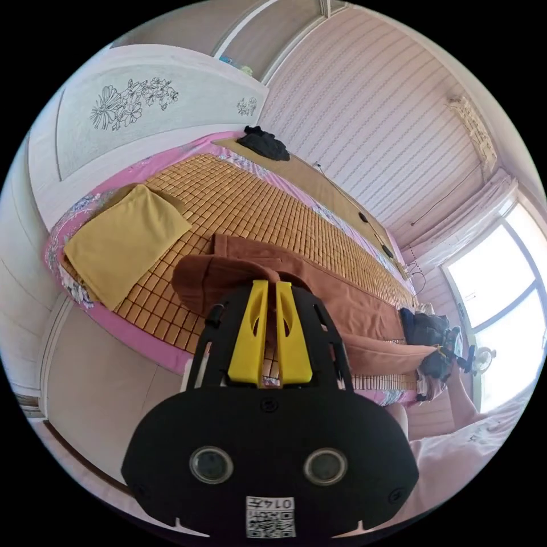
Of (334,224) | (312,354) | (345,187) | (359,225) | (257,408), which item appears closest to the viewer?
(257,408)

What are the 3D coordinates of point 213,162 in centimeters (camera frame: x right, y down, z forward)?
(-32.6, -62.0, 68.6)

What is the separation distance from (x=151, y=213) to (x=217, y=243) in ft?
0.71

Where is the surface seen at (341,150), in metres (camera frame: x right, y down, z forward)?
(0.771, -1.482, 1.404)

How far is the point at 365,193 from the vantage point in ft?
5.65

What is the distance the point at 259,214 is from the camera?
63.6 centimetres

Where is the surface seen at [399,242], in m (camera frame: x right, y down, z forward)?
(2.021, -0.592, 2.093)

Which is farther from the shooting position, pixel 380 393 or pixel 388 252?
pixel 388 252

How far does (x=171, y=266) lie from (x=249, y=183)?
0.61 metres

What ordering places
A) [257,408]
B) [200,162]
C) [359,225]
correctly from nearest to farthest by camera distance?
1. [257,408]
2. [200,162]
3. [359,225]

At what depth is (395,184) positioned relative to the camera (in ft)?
4.87

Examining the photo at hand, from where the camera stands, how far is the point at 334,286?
0.65 metres

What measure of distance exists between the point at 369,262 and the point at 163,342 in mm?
1171

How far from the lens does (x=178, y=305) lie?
331 mm

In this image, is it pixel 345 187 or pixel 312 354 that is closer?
pixel 312 354

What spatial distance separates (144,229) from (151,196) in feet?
0.41

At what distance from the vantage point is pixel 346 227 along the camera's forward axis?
42.77 inches

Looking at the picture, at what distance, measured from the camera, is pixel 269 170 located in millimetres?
963

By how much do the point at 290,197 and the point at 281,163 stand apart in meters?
0.59

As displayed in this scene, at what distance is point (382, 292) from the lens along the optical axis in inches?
34.58

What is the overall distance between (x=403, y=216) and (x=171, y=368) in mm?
2769

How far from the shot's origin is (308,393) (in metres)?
0.05
